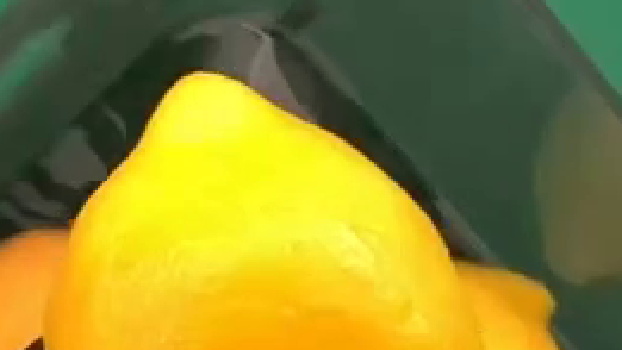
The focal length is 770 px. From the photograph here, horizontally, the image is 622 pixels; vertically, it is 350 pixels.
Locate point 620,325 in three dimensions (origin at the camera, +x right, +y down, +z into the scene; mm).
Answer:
(68, 34, 187)

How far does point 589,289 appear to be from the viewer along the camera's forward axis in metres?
0.19

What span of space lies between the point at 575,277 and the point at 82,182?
111 mm

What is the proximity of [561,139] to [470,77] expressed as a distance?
24mm

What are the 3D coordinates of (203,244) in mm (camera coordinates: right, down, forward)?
(-10, 7, 73)

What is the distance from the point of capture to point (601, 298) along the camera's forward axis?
186mm

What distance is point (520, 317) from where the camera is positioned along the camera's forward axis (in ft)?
0.48

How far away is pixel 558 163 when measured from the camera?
0.18 meters

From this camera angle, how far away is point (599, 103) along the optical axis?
183mm

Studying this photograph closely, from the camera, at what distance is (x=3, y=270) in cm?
11.9

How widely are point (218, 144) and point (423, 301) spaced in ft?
0.09

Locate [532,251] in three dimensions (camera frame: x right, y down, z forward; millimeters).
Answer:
(47, 17, 182)

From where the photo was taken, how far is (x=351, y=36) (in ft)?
0.56

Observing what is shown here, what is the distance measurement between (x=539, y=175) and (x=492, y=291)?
0.137ft

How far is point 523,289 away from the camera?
0.514ft

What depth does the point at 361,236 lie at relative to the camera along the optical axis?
0.08 metres

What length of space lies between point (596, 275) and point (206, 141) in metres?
0.13

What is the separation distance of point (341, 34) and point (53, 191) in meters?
0.07
